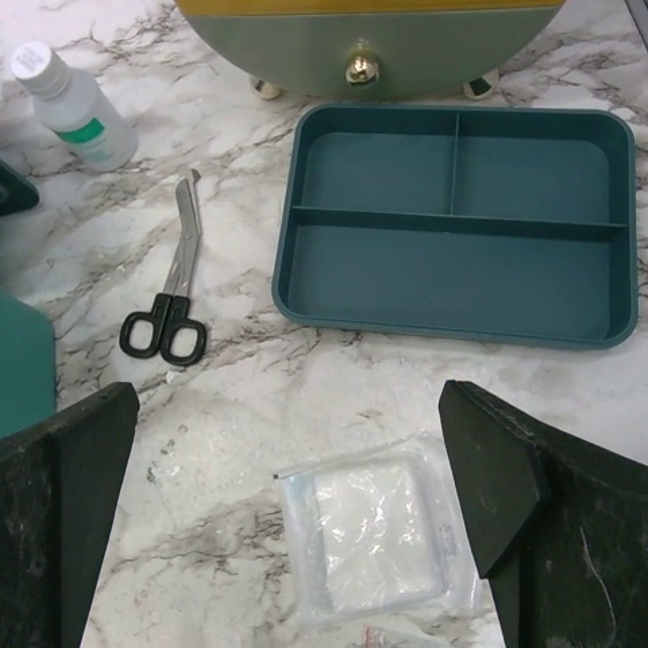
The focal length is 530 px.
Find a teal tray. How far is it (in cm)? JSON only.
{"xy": [473, 223], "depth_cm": 34.1}
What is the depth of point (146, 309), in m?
0.376
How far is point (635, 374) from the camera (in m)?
0.320
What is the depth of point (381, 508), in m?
0.305
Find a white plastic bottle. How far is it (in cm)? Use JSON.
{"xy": [70, 104], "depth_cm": 34.3}
